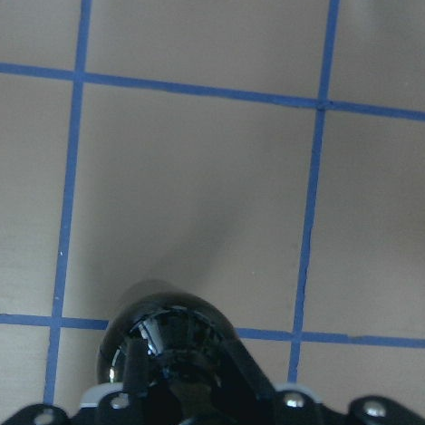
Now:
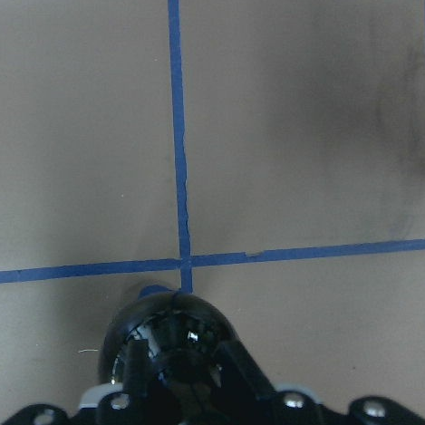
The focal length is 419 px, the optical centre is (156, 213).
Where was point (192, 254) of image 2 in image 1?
[303, 330]
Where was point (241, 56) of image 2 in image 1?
[369, 168]
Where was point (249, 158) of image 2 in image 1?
[363, 255]
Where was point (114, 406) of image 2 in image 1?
on the gripper
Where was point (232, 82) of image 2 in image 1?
[358, 189]
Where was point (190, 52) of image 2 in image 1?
[327, 158]
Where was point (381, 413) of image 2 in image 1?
on the gripper
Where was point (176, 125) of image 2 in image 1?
[306, 219]
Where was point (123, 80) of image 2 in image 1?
[268, 175]
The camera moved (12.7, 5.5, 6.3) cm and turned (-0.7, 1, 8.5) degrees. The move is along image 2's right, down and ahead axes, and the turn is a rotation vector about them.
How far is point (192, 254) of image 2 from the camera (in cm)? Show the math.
Match in image 1: (303, 330)
Lens distortion: small
Corrected for the turn = (303, 330) rotated by (0.7, -1, -8.5) degrees = (310, 302)
Disparity in x = 310 - 192 = 118 px
Pixels from centre = 310 - 156 = 154 px
Depth = (focal length * move right - pixels from centre * move ahead) / disparity = (419 * 12.7 - 154 * 6.3) / 118 = (5321.3 - 970.2) / 118 = 4351.1 / 118 = 36.9 cm
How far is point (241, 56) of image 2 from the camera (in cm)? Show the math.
Match in image 1: (369, 168)
Lens distortion: small
Corrected for the turn = (369, 168) rotated by (0.7, -1, -8.5) degrees = (351, 133)
Disparity in x = 351 - 241 = 110 px
Pixels from centre = 351 - 156 = 195 px
Depth = (focal length * move right - pixels from centre * move ahead) / disparity = (419 * 12.7 - 195 * 6.3) / 110 = (5321.3 - 1228.5) / 110 = 4092.8 / 110 = 37.2 cm
